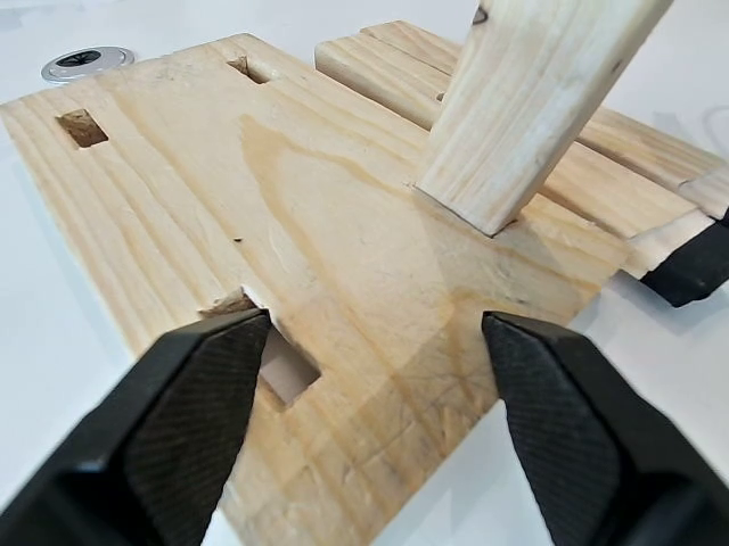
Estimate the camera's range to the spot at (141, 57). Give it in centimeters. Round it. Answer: Approximately 24 centimeters.
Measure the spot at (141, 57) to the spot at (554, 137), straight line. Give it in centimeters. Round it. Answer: approx 29 centimeters
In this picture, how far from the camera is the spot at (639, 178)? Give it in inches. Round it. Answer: That's 5 inches.
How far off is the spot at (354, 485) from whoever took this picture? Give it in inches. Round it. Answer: Its depth is about 3 inches.
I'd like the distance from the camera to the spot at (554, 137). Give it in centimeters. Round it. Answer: Depth: 9 centimeters.
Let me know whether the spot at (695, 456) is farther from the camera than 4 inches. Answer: No.
